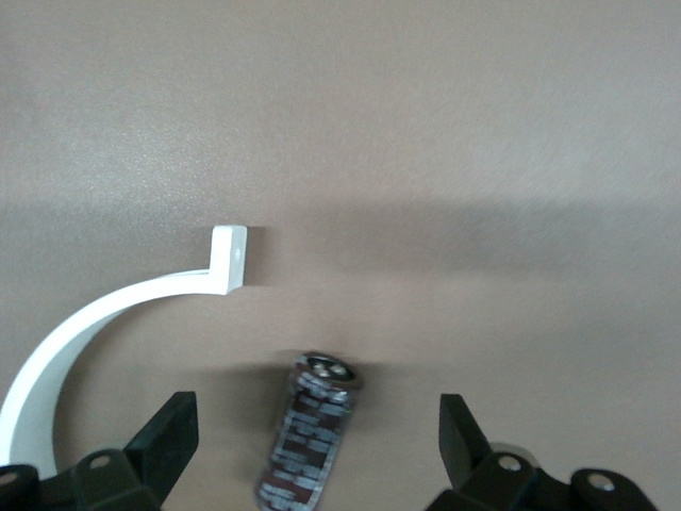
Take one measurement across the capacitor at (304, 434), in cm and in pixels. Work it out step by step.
Actual size ≈ 2.4 cm
Edge pixels: (279, 426), (338, 447)
Apparent size = √((338 − 279)² + (447 − 426)²) = 63 px
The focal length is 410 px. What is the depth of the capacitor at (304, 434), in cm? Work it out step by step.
Distance from the camera = focal length × actual size / apparent size = 410 × 2.4 / 63 = 15.6 cm
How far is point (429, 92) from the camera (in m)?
0.169
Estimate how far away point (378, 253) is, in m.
0.177
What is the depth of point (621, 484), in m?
0.093
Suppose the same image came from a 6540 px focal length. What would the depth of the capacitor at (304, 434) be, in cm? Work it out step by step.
Distance from the camera = focal length × actual size / apparent size = 6540 × 2.4 / 63 = 249.1 cm
